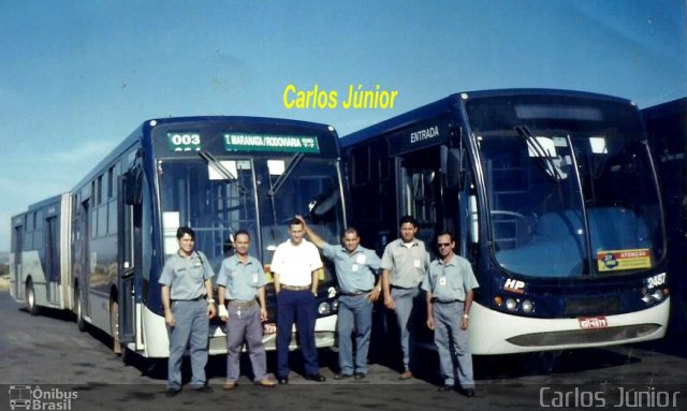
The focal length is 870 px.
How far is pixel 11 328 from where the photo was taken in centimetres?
1948

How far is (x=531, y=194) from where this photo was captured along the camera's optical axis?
990 centimetres

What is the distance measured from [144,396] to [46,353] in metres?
5.36

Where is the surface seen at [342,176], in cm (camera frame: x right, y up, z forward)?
(-1, 38, 1130)

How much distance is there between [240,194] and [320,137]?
1.48 metres

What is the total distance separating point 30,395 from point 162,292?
1.84 m

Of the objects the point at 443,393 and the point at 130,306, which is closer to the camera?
the point at 443,393

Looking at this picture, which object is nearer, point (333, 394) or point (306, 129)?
point (333, 394)

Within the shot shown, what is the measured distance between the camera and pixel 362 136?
44.1 feet

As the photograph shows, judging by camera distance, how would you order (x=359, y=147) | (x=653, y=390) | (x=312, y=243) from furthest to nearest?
(x=359, y=147) > (x=312, y=243) > (x=653, y=390)

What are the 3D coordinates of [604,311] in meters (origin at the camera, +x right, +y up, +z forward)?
(2.95, -1.20, 9.81)

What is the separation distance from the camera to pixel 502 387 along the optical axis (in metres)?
9.59

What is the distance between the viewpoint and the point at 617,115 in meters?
10.6

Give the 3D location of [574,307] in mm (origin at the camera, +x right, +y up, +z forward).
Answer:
(2586, -1140, 9703)

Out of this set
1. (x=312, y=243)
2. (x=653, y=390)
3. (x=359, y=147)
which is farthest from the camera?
(x=359, y=147)

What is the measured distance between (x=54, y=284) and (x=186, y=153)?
484 inches

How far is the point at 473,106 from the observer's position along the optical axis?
33.4ft

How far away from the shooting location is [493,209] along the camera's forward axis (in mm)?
9773

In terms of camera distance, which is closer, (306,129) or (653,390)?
(653,390)

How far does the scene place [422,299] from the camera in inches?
431

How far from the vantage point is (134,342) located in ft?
35.6

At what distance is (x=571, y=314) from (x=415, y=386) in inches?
75.6

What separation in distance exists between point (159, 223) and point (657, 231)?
587 cm
